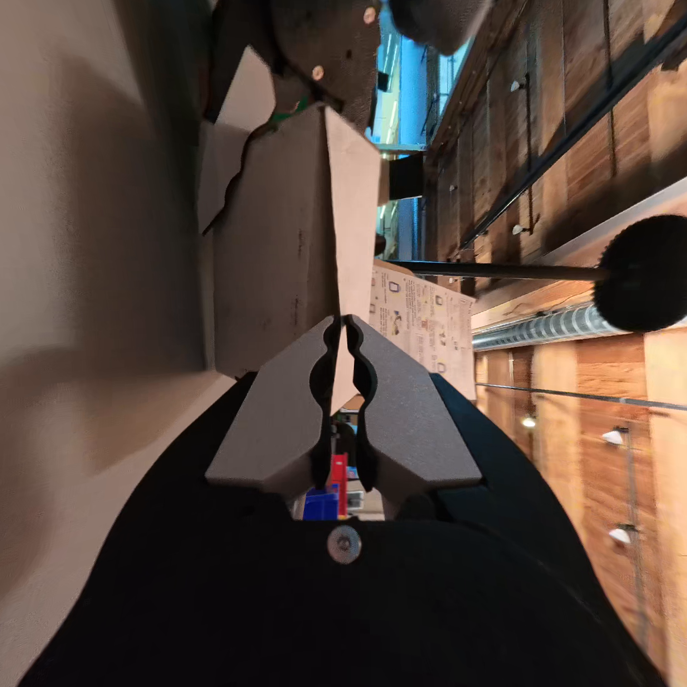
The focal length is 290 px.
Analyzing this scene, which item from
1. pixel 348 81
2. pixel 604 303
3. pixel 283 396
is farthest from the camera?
pixel 604 303

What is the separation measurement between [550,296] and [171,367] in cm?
352.5

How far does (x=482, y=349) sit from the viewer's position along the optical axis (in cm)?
390.1

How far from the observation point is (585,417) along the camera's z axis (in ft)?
10.09

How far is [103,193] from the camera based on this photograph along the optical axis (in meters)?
0.12

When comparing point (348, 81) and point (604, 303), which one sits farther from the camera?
point (604, 303)

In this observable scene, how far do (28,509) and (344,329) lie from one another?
5.48 inches

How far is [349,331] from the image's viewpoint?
12.3 centimetres

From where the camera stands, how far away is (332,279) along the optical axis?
163 millimetres

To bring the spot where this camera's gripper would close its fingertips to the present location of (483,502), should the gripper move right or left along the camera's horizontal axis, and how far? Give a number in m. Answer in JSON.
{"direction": "right", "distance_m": 0.029}

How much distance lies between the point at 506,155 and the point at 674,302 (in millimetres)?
5117

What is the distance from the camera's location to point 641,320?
1.03m

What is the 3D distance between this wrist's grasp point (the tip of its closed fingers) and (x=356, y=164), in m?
0.09

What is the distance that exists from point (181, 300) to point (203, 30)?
18.8 cm

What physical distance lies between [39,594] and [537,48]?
600.5 cm

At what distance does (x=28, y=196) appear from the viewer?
92mm

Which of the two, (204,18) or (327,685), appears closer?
(327,685)

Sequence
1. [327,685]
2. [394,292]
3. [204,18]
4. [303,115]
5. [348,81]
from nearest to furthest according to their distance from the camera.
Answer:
[327,685]
[303,115]
[348,81]
[204,18]
[394,292]

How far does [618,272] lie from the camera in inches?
42.02

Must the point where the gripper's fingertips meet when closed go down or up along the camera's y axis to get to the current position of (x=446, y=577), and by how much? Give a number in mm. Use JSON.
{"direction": "down", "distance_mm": 52}

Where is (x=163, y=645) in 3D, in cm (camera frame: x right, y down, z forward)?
(-2.5, 4.1, 3.9)

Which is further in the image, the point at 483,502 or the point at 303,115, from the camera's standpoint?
the point at 303,115

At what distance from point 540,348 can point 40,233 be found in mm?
4014

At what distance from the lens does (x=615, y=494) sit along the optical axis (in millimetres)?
2736

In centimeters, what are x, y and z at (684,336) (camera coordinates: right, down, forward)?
(233.2, -4.5, 197.2)

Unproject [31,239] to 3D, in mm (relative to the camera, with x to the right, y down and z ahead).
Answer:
(-101, -34, 94)

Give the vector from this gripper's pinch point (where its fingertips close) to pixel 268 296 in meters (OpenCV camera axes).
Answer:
(-0.045, -0.014, 0.022)
